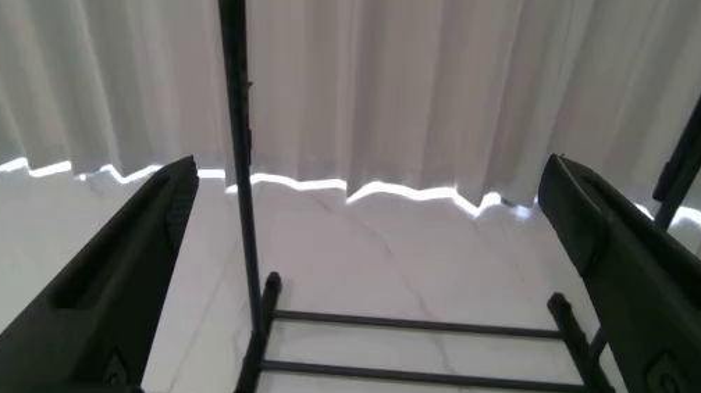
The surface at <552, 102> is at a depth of 1.30 metres.
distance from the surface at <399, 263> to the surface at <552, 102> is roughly 0.64 metres
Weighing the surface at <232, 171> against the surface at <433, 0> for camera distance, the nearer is the surface at <433, 0>.
